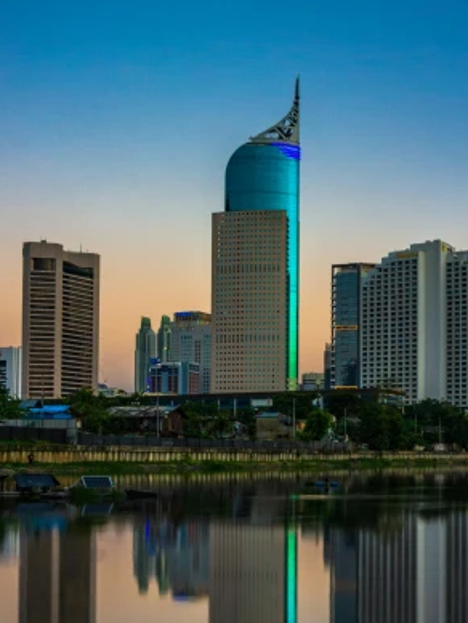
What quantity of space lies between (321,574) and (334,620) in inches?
320

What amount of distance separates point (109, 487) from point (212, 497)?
23.7 feet

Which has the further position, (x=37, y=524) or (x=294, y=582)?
(x=37, y=524)

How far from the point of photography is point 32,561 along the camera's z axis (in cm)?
3526

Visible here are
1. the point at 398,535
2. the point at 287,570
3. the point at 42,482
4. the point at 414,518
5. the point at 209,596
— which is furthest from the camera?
the point at 42,482

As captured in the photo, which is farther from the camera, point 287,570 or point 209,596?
point 287,570

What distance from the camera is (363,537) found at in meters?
45.2

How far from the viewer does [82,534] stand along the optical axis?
149 ft

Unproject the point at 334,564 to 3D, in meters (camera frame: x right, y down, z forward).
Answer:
(3.44, 8.73, 35.50)

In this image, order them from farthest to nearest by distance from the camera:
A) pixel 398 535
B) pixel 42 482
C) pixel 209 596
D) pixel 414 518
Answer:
1. pixel 42 482
2. pixel 414 518
3. pixel 398 535
4. pixel 209 596

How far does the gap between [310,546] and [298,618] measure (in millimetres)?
16338

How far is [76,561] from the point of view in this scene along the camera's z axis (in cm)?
3552

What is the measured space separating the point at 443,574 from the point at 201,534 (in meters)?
14.9

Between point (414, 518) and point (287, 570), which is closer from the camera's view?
point (287, 570)

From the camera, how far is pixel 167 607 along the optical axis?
26.8 m

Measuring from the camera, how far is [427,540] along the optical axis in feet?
144

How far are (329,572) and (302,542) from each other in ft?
30.7

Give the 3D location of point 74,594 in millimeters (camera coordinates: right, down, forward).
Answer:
(-4297, 7691, 28297)

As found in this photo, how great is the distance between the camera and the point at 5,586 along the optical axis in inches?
1158

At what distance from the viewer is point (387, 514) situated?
58258 millimetres

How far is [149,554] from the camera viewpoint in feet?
124

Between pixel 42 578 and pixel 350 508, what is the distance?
116 ft

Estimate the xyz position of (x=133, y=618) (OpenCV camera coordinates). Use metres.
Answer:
(-2.40, 7.40, 25.01)
